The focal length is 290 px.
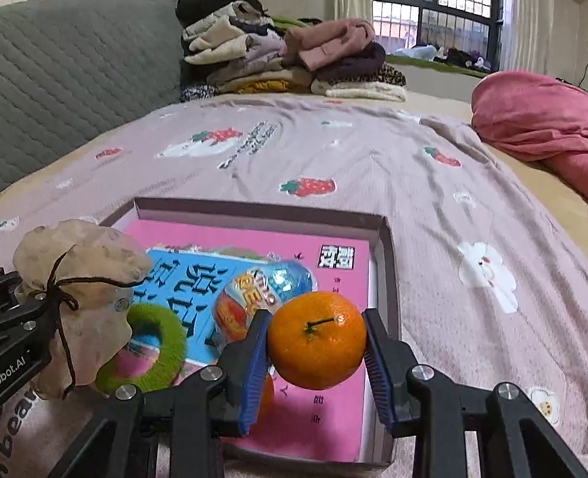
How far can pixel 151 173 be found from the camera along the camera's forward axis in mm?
440

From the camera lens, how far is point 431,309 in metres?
0.210

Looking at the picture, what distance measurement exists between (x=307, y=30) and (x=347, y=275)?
3.737 ft

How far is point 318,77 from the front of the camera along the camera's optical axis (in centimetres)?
105.0

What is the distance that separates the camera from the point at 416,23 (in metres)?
2.380

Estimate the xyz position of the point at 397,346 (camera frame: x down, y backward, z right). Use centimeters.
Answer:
(3.5, -8.7, 3.3)

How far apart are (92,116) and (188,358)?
0.964m

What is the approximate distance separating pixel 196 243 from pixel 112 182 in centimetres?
27.3

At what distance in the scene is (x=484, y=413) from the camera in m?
0.057

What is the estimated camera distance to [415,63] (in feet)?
7.122

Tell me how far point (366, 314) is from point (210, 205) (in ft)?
0.813

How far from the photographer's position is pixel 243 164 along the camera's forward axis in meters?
0.452

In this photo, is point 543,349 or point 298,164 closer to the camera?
point 543,349

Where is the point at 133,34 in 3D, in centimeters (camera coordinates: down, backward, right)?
(-80.9, -82.4, -66.4)

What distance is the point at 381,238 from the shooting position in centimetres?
26.8

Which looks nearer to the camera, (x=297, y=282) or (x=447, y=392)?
(x=447, y=392)

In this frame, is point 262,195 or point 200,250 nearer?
point 200,250

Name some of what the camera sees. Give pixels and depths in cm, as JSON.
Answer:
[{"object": "orange", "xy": [316, 340], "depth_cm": 9.3}]
